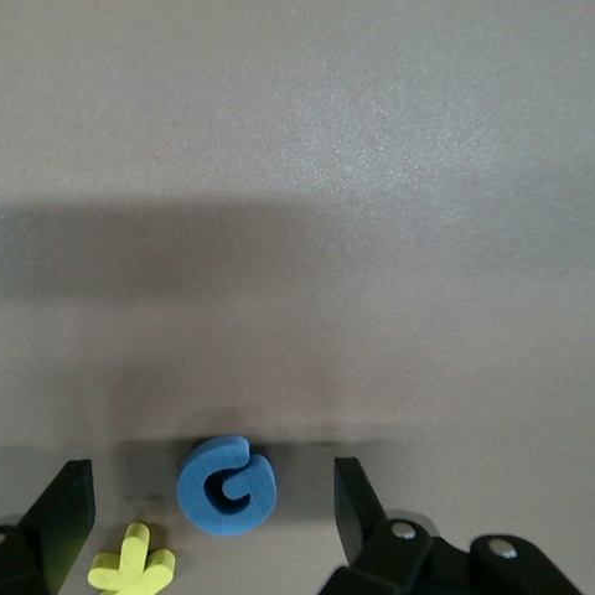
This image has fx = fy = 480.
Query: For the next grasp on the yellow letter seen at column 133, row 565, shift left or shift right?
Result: Easy: left.
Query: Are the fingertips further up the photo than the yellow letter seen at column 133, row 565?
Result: Yes.
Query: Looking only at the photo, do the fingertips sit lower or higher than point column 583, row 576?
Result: In the photo, the fingertips appear higher than point column 583, row 576.
